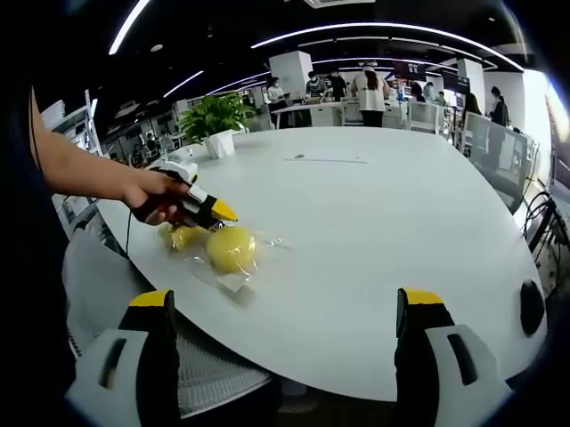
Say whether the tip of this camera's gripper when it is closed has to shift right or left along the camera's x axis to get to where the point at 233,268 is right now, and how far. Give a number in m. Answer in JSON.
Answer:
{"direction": "left", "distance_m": 0.091}

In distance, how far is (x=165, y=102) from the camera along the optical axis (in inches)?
185.05

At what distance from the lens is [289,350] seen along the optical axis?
0.17 meters

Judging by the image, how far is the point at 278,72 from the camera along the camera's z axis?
15.242 feet

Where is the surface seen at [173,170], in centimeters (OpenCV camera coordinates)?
(-21.0, -7.3, 29.8)

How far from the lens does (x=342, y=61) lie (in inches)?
196.88

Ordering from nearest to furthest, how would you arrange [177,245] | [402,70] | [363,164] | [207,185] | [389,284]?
[389,284], [177,245], [363,164], [207,185], [402,70]

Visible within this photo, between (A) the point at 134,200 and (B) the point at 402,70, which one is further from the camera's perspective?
(B) the point at 402,70

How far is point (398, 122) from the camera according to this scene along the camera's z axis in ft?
7.42

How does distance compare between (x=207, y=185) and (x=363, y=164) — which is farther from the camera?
(x=207, y=185)

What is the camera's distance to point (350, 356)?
5.73 inches

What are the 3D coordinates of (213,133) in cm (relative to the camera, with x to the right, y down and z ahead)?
(-35.1, -36.4, 80.2)

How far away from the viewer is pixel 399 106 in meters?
2.23

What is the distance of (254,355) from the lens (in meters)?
0.16

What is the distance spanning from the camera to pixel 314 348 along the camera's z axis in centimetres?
16.3

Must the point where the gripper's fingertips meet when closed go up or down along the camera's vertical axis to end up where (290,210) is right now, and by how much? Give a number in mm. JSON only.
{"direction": "up", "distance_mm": 54}

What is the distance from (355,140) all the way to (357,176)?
38.6 cm

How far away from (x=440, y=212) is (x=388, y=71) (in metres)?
7.56

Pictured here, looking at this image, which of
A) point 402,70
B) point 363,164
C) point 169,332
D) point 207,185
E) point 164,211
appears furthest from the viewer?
point 402,70

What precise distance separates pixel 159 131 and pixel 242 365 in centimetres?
695.9

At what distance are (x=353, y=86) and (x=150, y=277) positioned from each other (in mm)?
3025

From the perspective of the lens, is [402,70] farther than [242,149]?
Yes

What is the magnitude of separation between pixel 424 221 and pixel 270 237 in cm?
29.3

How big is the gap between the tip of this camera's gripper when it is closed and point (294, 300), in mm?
113

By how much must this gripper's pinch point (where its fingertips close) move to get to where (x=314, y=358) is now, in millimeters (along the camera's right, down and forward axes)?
(19, 105, 24)

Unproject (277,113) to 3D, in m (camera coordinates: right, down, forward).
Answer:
(-0.175, -1.887, 3.339)

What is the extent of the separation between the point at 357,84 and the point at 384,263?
2.75m
